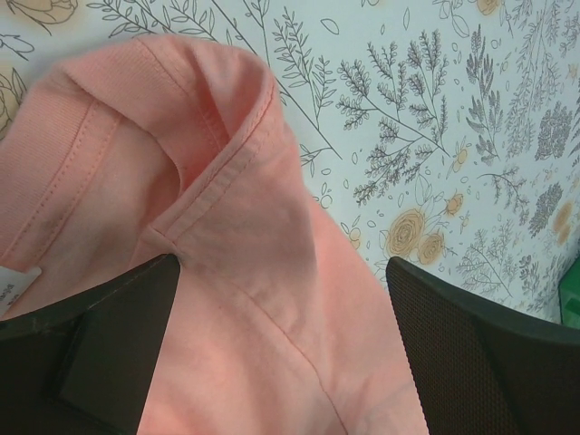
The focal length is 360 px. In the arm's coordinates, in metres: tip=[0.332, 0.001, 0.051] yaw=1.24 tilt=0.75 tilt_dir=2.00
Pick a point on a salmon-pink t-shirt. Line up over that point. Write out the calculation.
Salmon-pink t-shirt: at (245, 272)
Spot straight below the gripper: (251, 242)
Offset right in the picture ≈ -0.002 m
Offset up in the picture ≈ -0.018 m
Picture right, in the arm's axes = (cos(yaw), sin(yaw)) = (cos(1.24), sin(1.24)) = (0.325, 0.946)
Picture up, in the arm's axes = (-sin(yaw), cos(yaw)) = (-0.946, 0.325)
Move = offset right × picture right + offset up × picture up = -0.002 × (0.325, 0.946) + (-0.018) × (-0.946, 0.325) = (0.016, -0.008) m
Goal = tip + move = (0.332, 0.001) + (0.016, -0.008) = (0.348, -0.007) m
Length of the move = √(0.016² + (-0.008)²) = 0.018 m
Lined up already (within 0.02 m)? 0.018 < 0.02, so yes
